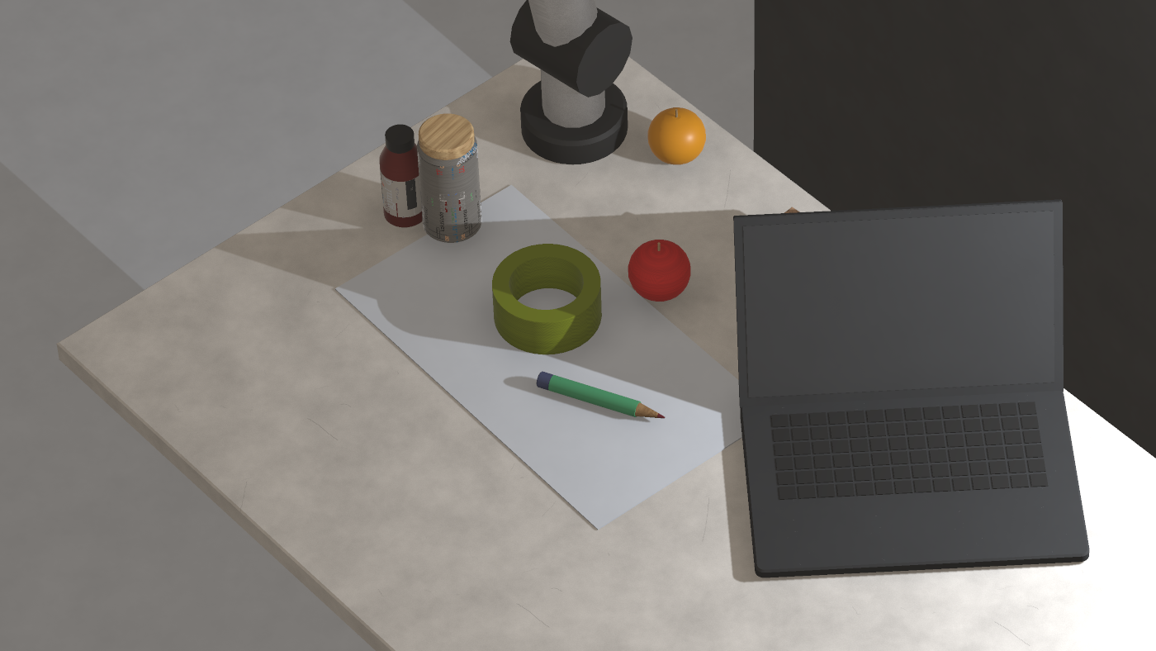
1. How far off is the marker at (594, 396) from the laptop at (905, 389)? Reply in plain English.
Looks like 0.31 m.
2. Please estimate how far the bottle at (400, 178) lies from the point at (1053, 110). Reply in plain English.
Straight line: 0.70 m.
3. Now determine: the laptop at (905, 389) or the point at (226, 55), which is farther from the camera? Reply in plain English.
It would be the point at (226, 55).
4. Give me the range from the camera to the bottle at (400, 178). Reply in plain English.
I'd say 4.37 m.
